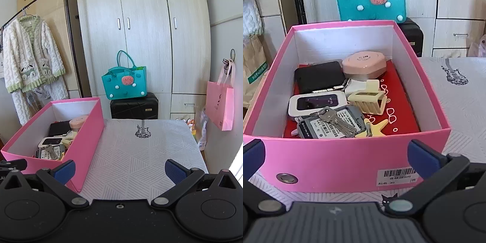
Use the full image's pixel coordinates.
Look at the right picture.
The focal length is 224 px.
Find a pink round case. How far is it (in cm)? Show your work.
Position in the image: (363, 66)
Endpoints: (342, 66), (385, 66)
Size in the image = 385 - 342 = 43 px
True size ~ 8.0 cm
Depth = focal length * true size / size in the image = 224 * 8.0 / 43 = 41.7 cm
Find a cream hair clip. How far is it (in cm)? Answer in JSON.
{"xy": [368, 100], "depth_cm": 32.9}
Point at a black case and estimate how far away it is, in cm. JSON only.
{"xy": [319, 78], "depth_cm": 41.6}
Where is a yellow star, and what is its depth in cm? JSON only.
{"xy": [375, 129], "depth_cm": 29.8}
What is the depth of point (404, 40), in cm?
34.7
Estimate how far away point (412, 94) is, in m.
0.319
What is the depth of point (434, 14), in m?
1.092
